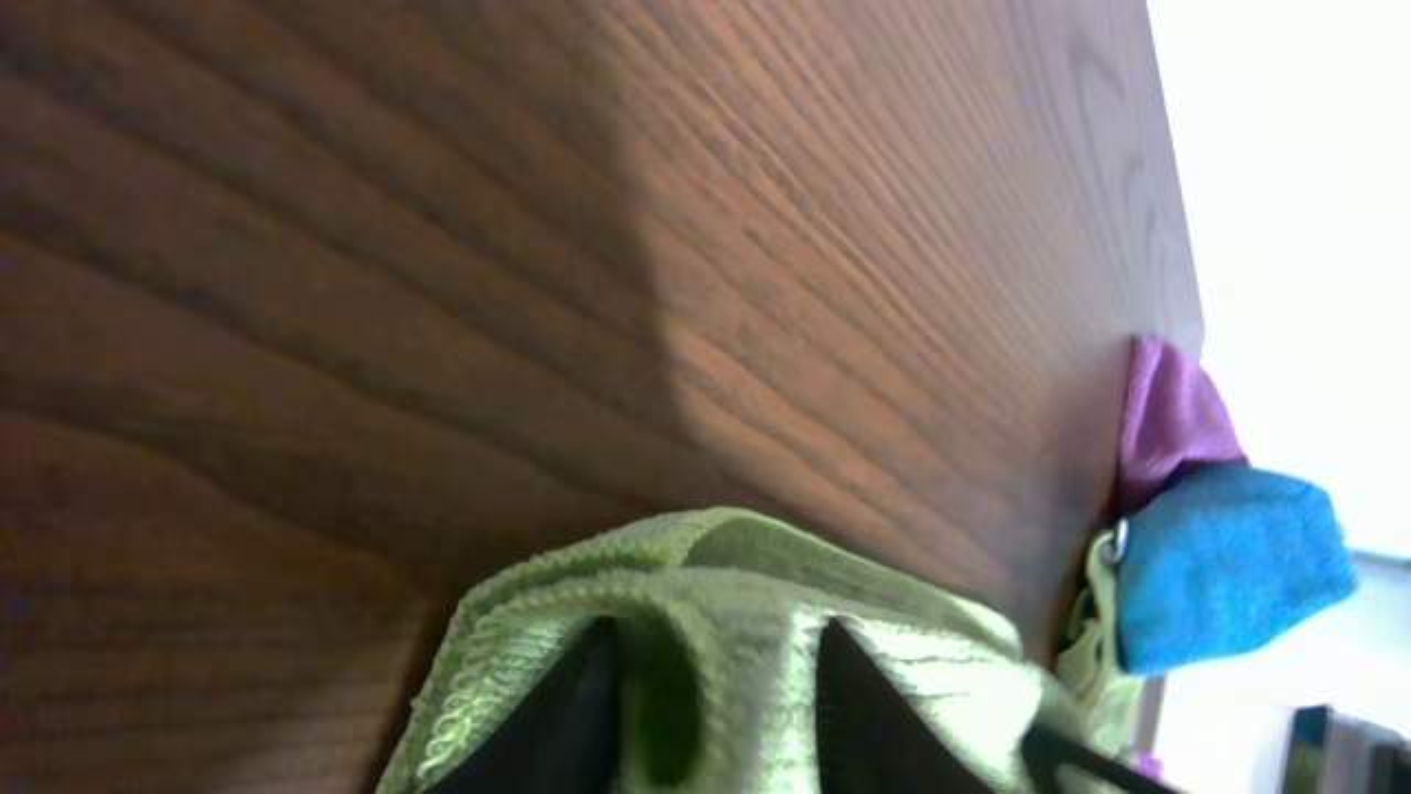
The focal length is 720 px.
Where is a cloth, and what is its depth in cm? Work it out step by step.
Pixel: (1237, 563)
Opposite edges: (1117, 588), (1339, 531)
Size in pixels = √((1339 - 1117)² + (588 - 531)²) = 229 px
Real size ≈ 14.1 cm
Distance from the camera = focal length · real size / size in pixels = 720 · 14.1 / 229 = 44.3 cm
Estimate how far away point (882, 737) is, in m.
0.062
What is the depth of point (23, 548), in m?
0.068
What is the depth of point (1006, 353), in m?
0.289
